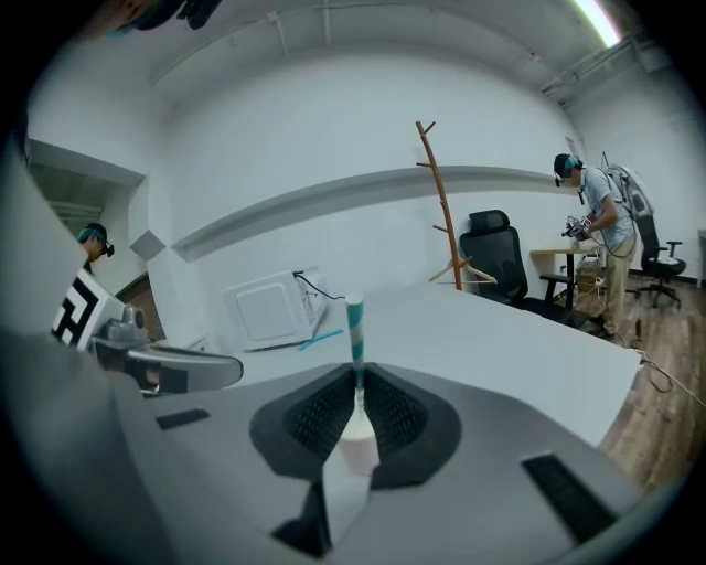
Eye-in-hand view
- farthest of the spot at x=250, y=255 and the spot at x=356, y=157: The spot at x=250, y=255
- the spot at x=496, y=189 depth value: 112.1cm
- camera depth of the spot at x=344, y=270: 110.4cm
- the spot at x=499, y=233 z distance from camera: 104.6cm
